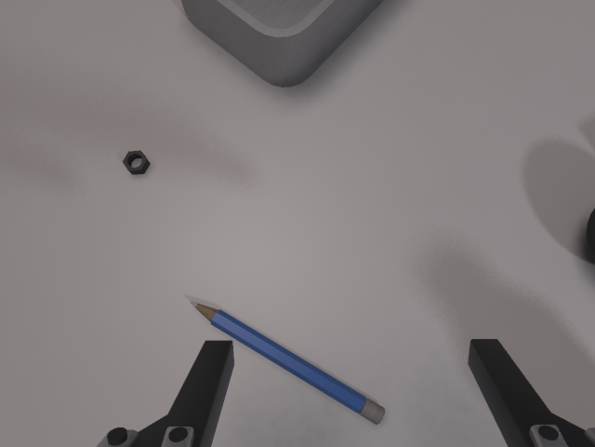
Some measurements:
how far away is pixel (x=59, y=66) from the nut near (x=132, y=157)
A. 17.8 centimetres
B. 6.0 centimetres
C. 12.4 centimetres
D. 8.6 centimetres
D. 8.6 centimetres

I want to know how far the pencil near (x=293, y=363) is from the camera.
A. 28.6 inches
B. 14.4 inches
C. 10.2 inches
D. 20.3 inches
C. 10.2 inches

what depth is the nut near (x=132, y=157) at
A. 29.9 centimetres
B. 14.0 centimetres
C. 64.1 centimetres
A. 29.9 centimetres

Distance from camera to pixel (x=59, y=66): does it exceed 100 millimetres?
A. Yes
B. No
A. Yes

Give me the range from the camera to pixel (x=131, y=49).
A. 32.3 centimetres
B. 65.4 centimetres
A. 32.3 centimetres

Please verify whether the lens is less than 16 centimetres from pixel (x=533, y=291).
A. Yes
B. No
B. No

